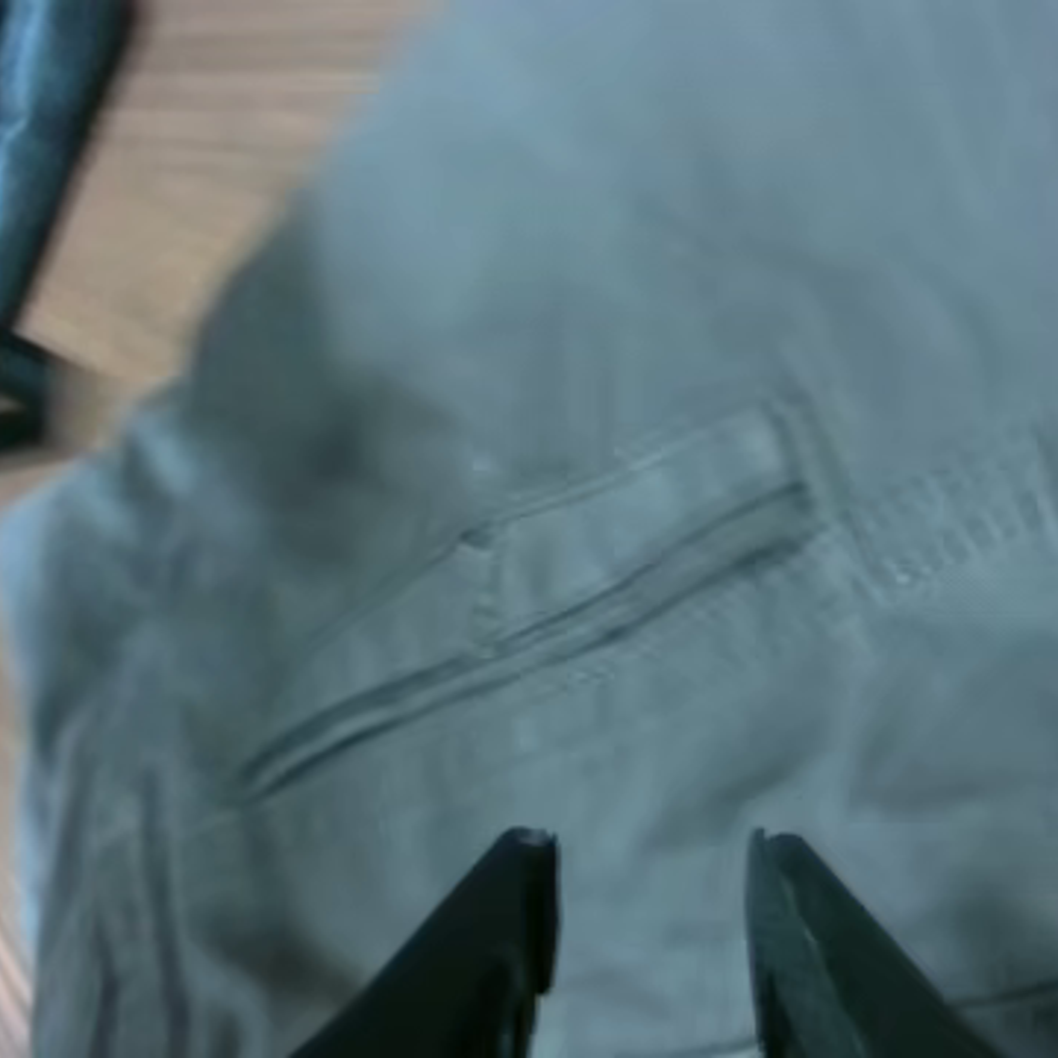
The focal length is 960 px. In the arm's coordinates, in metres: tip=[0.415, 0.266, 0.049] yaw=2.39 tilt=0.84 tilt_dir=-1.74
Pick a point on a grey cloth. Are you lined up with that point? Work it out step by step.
Grey cloth: pixel (868, 436)
Going straight down, the gripper lands at: (850, 838)
Gap right in the image ≈ 0.005 m
Gap up in the image ≈ 0.062 m
Image right, in the arm's axes = (cos(yaw), sin(yaw)) = (cos(2.39), sin(2.39)) = (-0.731, 0.683)
Image up, in the arm's axes = (-sin(yaw), cos(yaw)) = (-0.683, -0.731)
Move = gap right × image right + gap up × image up = 0.005 × (-0.731, 0.683) + 0.062 × (-0.683, -0.731) = (-0.046, -0.042) m
Target = tip + move = (0.415, 0.266) + (-0.046, -0.042) = (0.369, 0.224) m
Distance to move = √((-0.046)² + (-0.042)²) = 0.062 m
Lined up (within 0.02 m)? 0.062 ≥ 0.02, so no
